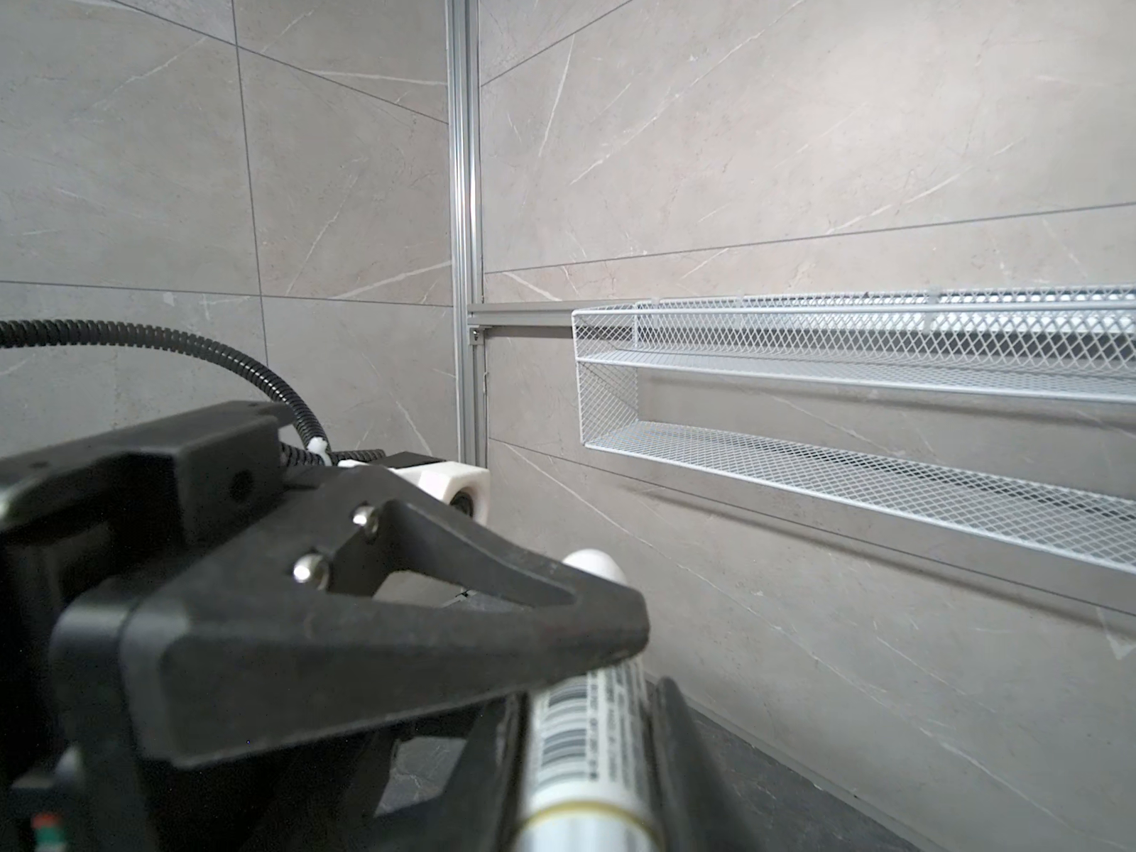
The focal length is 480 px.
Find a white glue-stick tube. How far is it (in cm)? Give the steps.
Position in the image: (585, 767)
Edge pixels: (524, 755), (649, 755)
Size in pixels = 649 − 524 = 125 px
Real size ≈ 1.9 cm
Distance from the camera = focal length × real size / size in pixels = 480 × 1.9 / 125 = 7.3 cm
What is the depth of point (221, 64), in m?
0.535
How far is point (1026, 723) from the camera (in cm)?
37.1
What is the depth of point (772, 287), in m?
0.468
